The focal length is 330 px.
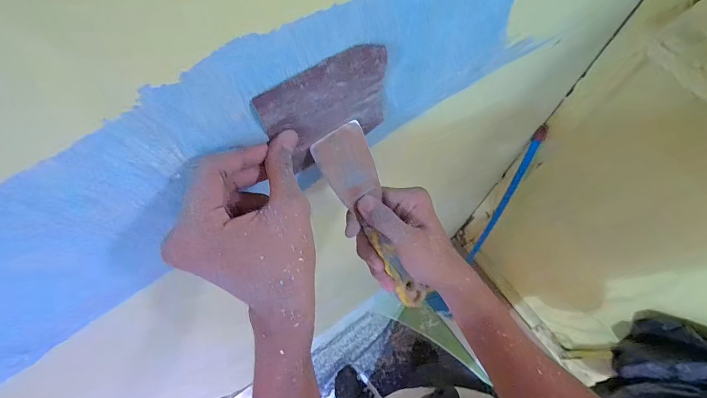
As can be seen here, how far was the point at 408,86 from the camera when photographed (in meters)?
0.291

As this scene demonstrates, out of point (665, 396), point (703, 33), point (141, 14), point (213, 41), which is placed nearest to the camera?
point (703, 33)

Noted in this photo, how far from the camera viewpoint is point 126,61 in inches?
21.65

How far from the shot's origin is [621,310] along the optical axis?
1040 millimetres

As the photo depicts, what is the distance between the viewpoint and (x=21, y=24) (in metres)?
0.418

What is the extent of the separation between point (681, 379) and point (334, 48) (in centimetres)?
103.6

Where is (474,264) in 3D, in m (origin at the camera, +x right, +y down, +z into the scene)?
(0.543, 0.296, 1.502)

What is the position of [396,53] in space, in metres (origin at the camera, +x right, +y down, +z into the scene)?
(0.031, -0.106, 0.245)

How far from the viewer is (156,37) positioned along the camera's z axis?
59.0 centimetres

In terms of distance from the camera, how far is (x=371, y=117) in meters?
0.288

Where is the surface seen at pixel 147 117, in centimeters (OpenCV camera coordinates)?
(-10.3, -4.1, 16.7)

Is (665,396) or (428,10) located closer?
(428,10)

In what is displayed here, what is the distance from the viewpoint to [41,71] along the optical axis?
43.4 cm

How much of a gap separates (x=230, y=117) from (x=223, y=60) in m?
0.038

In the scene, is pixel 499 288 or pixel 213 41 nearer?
pixel 213 41

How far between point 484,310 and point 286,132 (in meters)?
0.241

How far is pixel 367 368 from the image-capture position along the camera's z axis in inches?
54.75

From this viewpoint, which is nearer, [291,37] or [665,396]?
[291,37]

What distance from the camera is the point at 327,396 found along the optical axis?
1.347 meters

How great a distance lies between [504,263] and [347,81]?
1346mm

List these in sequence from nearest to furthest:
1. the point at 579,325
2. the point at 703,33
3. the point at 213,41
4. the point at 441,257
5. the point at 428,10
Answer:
the point at 428,10 → the point at 441,257 → the point at 703,33 → the point at 213,41 → the point at 579,325

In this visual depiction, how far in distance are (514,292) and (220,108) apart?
1.489m
